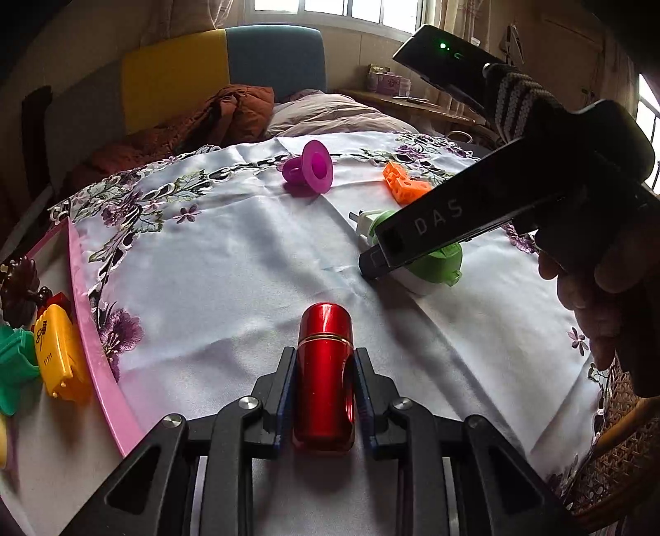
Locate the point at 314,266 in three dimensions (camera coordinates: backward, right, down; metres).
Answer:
(-0.171, -0.007, -0.014)

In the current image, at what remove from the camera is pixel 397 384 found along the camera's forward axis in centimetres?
11.7

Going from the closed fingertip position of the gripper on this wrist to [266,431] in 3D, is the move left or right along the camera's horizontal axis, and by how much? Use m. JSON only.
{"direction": "left", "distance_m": 0.017}

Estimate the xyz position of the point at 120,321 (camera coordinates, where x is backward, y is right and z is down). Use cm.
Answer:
(-12.4, -13.3, 2.2)

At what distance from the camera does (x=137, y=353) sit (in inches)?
4.44

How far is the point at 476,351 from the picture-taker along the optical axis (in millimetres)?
130

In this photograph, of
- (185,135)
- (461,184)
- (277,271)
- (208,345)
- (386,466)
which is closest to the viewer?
(461,184)

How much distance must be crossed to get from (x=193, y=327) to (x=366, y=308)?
102mm

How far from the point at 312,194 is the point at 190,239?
0.125 metres

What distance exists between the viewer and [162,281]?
151 mm

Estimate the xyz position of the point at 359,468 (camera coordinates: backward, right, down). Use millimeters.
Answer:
(-89, 15, 78)

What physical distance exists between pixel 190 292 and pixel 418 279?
14.5 centimetres

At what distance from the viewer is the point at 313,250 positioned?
18.3 centimetres

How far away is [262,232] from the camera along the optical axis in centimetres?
19.3

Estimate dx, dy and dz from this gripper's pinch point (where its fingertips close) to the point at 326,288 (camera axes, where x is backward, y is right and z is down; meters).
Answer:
(-0.028, 0.001, -0.034)

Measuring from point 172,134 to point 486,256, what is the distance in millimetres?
693

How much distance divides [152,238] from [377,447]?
22.2 cm

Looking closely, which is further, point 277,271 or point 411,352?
point 277,271

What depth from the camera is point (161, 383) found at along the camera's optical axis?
10.4cm

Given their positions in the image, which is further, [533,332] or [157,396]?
[533,332]

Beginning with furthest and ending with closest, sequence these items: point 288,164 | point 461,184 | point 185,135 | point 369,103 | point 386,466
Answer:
point 369,103 → point 185,135 → point 288,164 → point 386,466 → point 461,184

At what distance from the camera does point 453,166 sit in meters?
0.352

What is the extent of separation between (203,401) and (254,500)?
0.174 feet

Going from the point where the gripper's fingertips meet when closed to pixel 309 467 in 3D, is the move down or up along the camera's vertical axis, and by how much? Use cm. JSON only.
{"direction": "down", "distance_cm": 4.2}

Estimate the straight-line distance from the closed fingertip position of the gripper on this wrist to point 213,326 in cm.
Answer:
6.4

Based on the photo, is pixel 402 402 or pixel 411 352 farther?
pixel 411 352

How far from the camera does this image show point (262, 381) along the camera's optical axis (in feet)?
0.294
